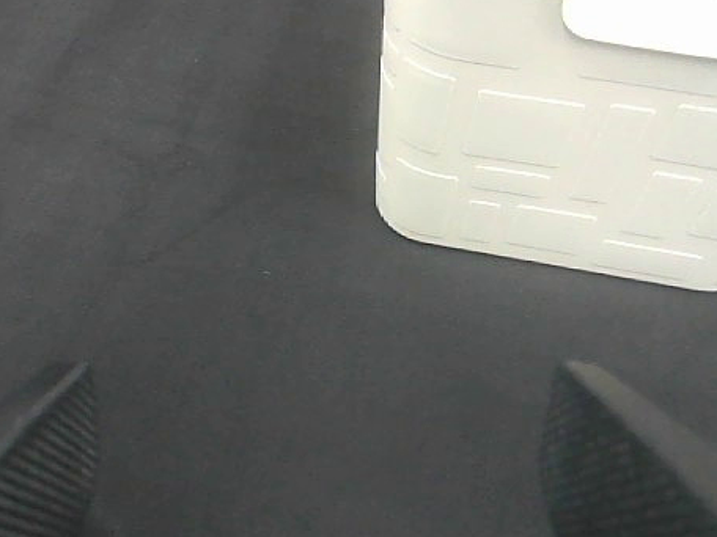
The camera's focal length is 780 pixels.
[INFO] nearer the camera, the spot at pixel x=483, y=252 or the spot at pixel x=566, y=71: the spot at pixel x=566, y=71
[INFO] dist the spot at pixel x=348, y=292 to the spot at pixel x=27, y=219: 7.7 inches
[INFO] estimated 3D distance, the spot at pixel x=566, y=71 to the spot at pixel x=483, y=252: 5.7 inches
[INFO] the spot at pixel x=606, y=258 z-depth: 17.3 inches
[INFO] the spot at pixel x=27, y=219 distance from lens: 18.1 inches
